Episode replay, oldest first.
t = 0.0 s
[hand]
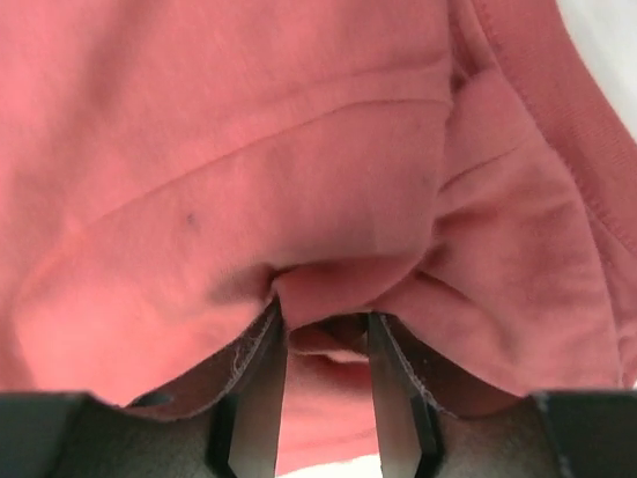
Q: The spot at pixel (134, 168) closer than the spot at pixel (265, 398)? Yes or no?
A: No.
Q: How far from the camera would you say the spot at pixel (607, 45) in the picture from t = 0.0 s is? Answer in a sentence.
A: It's 112 mm away.
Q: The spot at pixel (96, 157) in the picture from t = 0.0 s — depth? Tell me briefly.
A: Estimated at 137 mm.
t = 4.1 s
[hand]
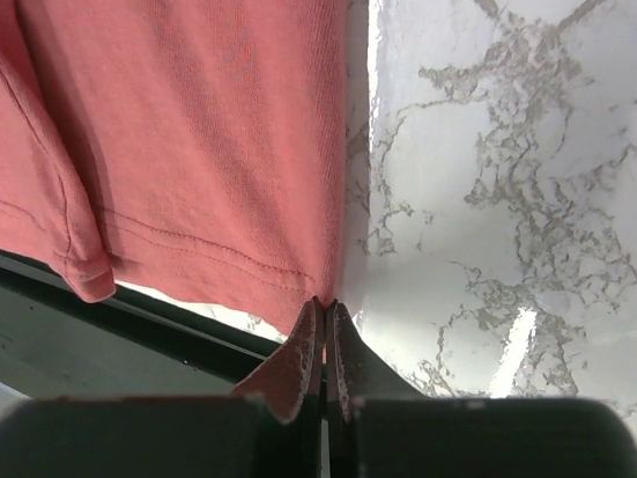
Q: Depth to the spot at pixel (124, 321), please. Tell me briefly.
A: 241 mm from the camera.
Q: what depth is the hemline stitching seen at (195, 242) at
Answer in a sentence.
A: It's 161 mm away.
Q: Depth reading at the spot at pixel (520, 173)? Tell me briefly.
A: 111 mm.
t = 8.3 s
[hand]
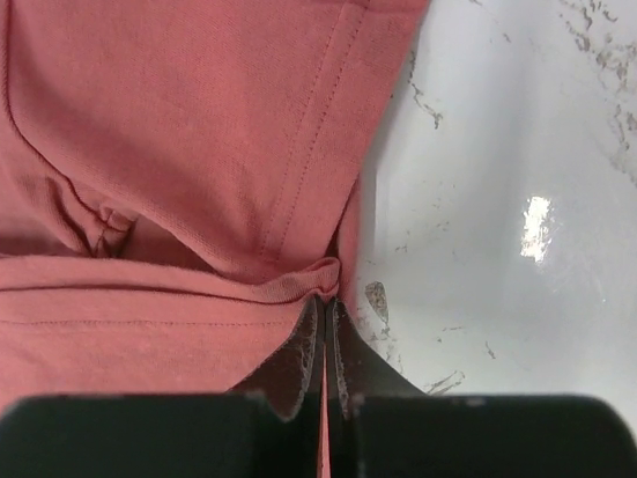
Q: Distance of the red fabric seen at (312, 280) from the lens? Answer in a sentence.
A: I'd estimate 149 mm.
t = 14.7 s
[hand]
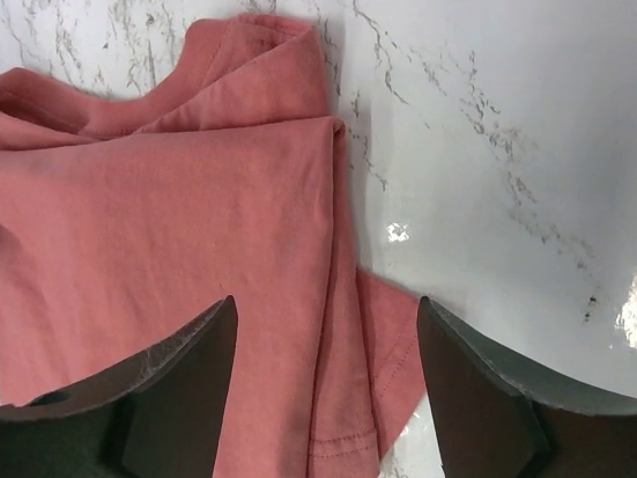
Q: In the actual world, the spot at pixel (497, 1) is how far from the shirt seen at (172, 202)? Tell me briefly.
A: 148 mm
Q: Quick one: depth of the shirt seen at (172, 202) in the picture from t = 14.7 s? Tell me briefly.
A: Approximately 200 mm.
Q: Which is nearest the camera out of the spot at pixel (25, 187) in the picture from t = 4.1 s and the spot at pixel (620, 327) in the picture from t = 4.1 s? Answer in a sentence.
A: The spot at pixel (620, 327) in the picture from t = 4.1 s is closer to the camera.
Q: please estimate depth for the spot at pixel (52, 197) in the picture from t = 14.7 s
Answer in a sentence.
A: The camera is 222 mm from the spot at pixel (52, 197) in the picture from t = 14.7 s.
